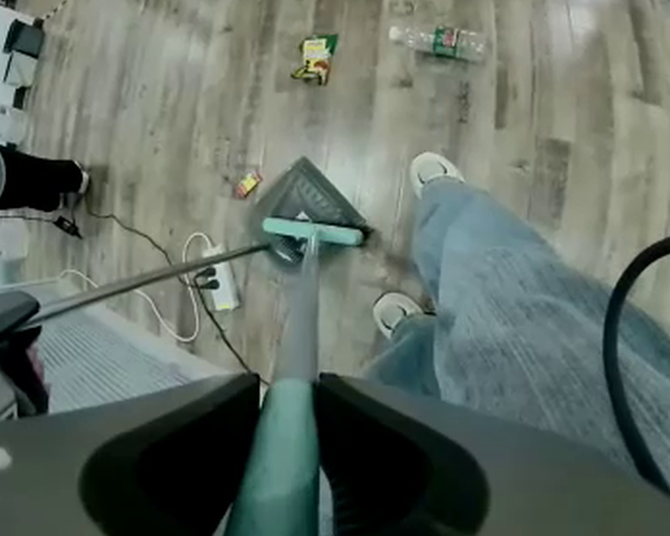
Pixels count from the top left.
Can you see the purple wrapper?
No.

Where in the image can you see the dustpan? If it isn't there, say none.
(310, 193)

Which is further into the scene, the wrapper near (314, 58) or point (114, 176)? If it isn't there, say none.
Point (114, 176).

Give the depth of point (280, 49) relative to the camera. (in mm) Roughly is fine. Say it as you would aloud.
Seven hundred sixty-eight millimetres.

